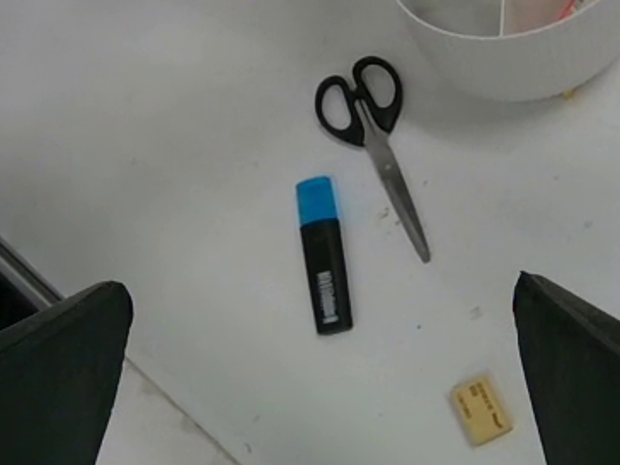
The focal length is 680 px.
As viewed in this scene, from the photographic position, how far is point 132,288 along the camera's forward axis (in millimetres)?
507

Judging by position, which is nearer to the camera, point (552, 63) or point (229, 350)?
point (552, 63)

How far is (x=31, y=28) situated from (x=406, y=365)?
49.8 cm

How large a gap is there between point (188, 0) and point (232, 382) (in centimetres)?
33.0

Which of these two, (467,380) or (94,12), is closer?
(467,380)

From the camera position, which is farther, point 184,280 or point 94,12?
point 94,12

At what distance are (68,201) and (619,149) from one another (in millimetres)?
419

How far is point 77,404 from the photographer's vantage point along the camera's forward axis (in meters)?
0.12

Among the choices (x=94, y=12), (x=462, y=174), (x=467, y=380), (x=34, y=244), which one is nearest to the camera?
(x=467, y=380)

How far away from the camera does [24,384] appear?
0.10 meters

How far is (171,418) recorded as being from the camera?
45.8 centimetres

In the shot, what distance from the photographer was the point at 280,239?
0.47 metres

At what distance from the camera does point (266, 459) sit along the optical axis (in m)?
0.42

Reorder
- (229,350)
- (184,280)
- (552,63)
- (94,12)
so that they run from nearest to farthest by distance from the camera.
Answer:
(552,63)
(229,350)
(184,280)
(94,12)

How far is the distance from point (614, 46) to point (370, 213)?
0.589 feet

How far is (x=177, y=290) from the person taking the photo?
1.603ft

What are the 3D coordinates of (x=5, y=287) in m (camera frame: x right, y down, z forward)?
(-0.241, 0.043, 0.547)

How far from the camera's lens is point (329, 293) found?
1.396 feet

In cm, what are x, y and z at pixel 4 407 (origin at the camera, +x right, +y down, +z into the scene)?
(-4.3, 2.5, 9.8)

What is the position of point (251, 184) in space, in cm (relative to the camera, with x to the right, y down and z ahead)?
(-4.2, -3.5, 49.1)

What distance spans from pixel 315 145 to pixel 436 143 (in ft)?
0.29

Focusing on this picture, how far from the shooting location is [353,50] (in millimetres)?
491

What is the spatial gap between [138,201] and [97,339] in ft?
1.34
